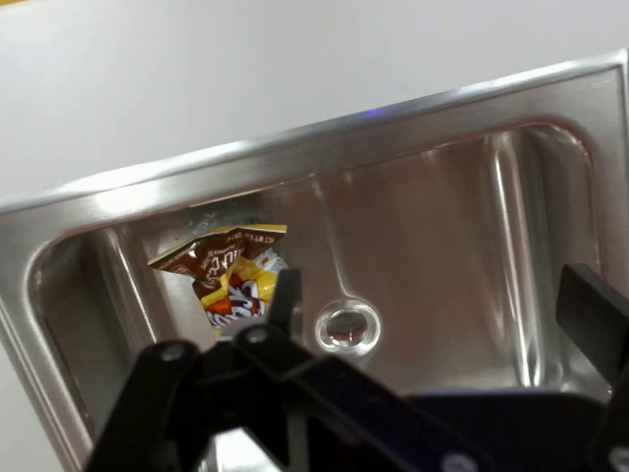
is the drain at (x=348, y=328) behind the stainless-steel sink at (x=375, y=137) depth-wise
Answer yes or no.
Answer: yes
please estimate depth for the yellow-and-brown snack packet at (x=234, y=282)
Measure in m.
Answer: approximately 0.434 metres
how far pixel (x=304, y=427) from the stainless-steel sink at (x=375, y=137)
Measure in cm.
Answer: approximately 25.7 centimetres
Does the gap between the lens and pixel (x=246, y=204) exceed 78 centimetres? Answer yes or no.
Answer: no
